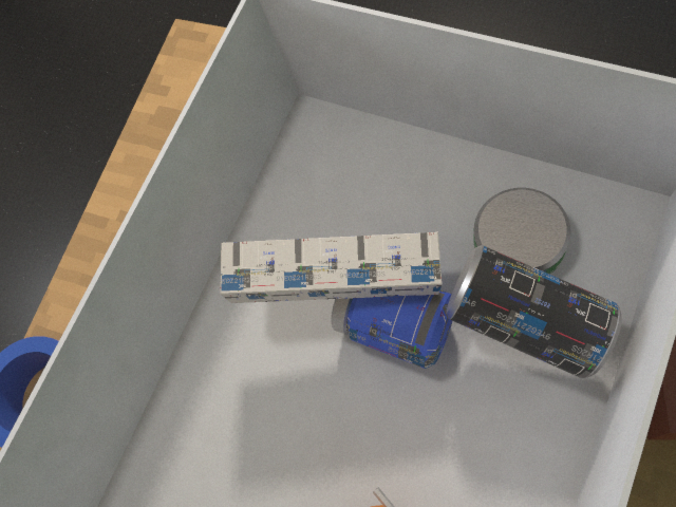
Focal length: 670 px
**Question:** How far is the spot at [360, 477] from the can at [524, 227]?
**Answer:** 266 millimetres.

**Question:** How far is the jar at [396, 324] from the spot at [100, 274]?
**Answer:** 240 millimetres.

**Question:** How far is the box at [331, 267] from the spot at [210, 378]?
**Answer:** 192 millimetres.

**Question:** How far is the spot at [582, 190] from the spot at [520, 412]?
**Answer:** 220 millimetres.

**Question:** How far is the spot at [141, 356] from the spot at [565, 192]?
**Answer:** 428 millimetres.

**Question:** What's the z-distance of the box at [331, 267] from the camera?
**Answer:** 539 millimetres.

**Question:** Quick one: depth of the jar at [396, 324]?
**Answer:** 562 millimetres.

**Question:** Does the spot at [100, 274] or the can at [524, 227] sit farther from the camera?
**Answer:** The can at [524, 227].

